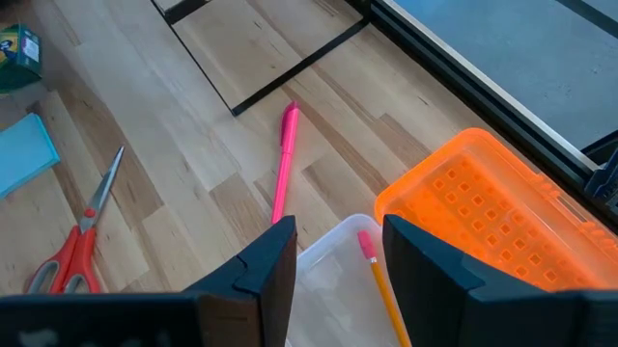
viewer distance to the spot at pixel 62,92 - 39.7 centimetres
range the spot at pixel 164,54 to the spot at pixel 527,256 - 46.8 centimetres
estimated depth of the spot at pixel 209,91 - 37.7 centimetres
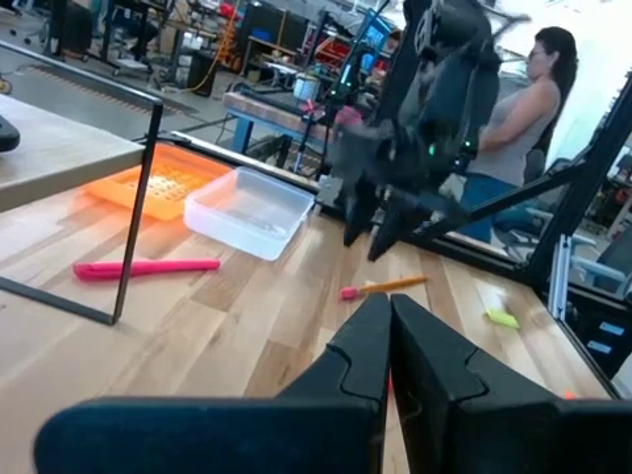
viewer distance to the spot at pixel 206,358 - 35.2 centimetres
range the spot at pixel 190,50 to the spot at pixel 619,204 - 453.4 centimetres
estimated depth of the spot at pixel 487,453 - 4.7 centimetres
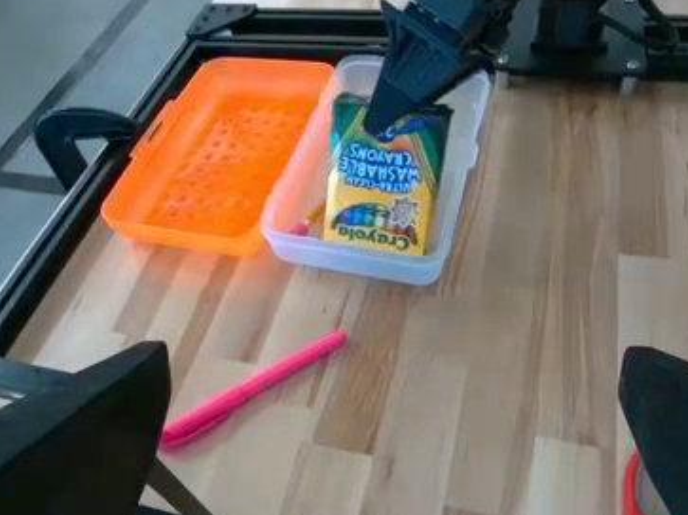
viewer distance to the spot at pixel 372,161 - 42.1 centimetres
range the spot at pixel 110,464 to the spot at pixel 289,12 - 66.5 centimetres
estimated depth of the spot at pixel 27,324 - 45.7 centimetres
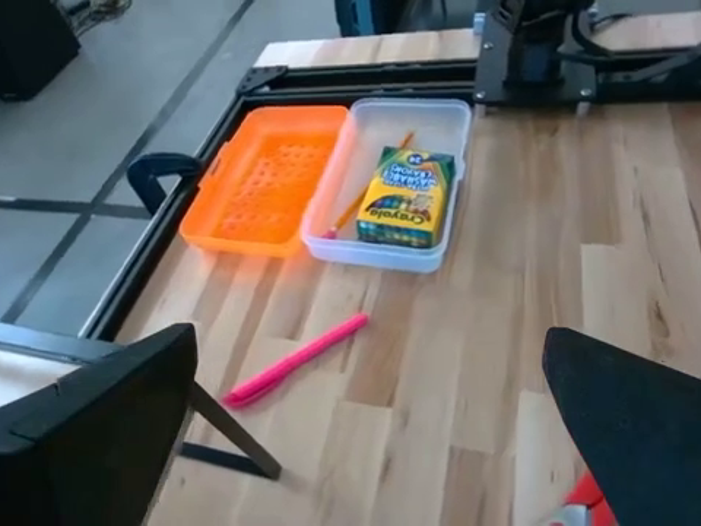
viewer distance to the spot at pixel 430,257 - 40.9 centimetres
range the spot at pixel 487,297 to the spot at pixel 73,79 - 353.5 centimetres
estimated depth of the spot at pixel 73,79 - 307.4 centimetres
